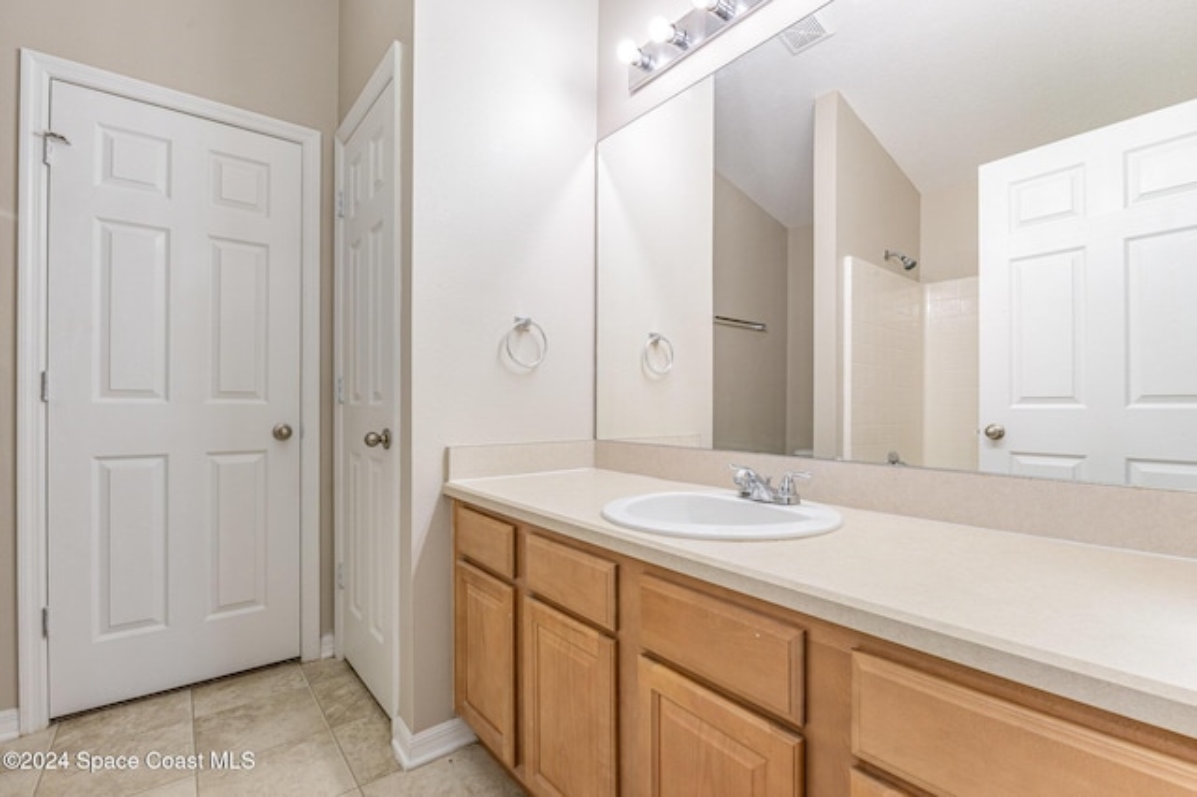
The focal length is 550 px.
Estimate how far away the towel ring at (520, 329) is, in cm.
177.8
